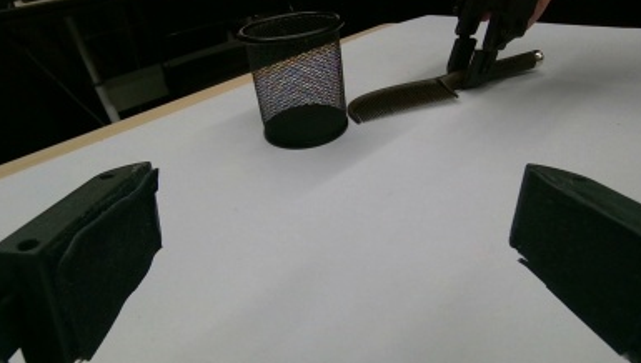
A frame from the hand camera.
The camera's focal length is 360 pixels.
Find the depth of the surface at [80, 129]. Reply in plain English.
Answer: The depth is 1.596 m.
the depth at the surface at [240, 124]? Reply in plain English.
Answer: The depth is 0.385 m.
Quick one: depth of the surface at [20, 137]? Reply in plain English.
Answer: Around 1.352 m.
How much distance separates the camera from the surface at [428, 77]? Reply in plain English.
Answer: I'd estimate 0.433 m.
